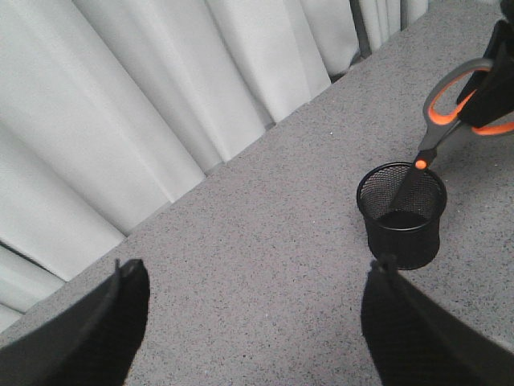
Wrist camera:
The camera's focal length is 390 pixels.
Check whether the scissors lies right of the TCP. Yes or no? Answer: yes
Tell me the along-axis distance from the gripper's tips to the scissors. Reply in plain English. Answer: About 24.5 cm, forward only.
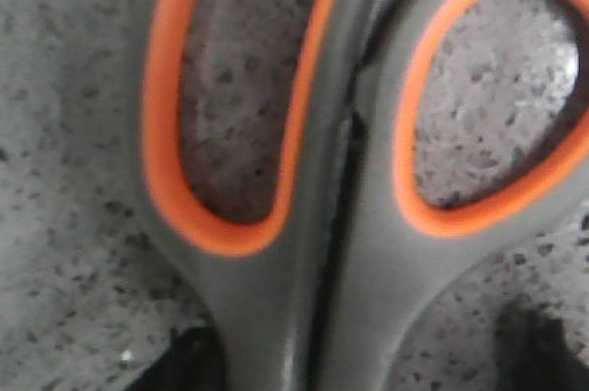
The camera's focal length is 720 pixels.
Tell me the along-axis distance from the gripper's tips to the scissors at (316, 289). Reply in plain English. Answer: About 0.6 cm, forward only.
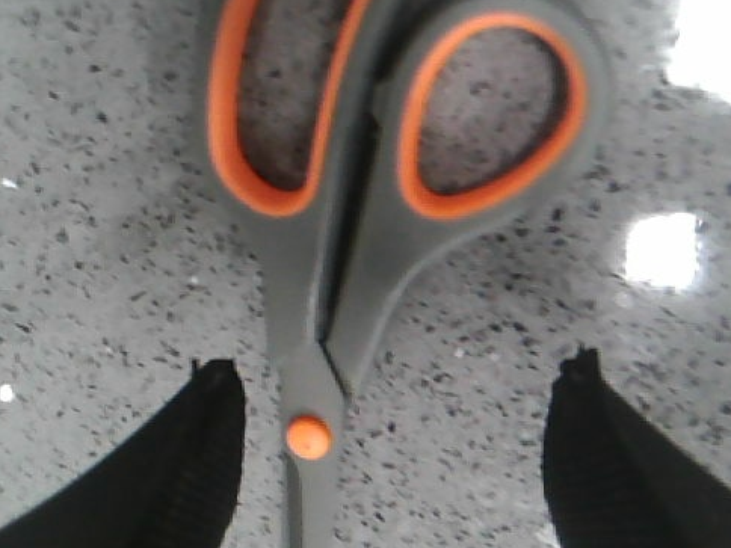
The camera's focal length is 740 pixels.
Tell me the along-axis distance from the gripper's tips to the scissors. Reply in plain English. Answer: About 4.6 cm, forward only.
